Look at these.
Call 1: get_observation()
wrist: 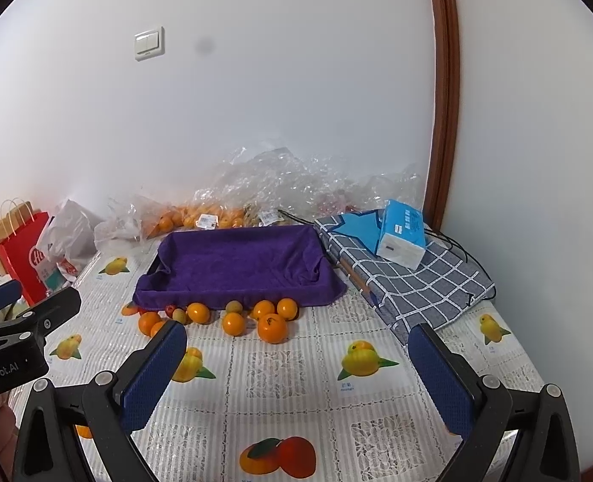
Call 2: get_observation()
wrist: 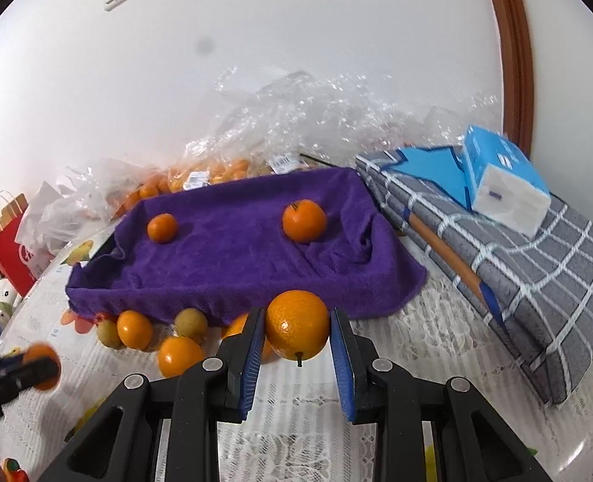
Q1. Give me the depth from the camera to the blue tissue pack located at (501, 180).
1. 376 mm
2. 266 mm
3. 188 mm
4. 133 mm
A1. 3

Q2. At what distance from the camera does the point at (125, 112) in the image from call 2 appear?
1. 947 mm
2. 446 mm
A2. 2

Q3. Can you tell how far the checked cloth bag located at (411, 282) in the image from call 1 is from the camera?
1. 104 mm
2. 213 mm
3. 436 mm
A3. 3

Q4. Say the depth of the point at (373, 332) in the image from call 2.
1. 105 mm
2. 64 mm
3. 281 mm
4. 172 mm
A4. 4

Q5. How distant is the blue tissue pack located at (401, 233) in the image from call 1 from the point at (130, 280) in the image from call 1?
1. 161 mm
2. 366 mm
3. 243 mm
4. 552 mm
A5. 4

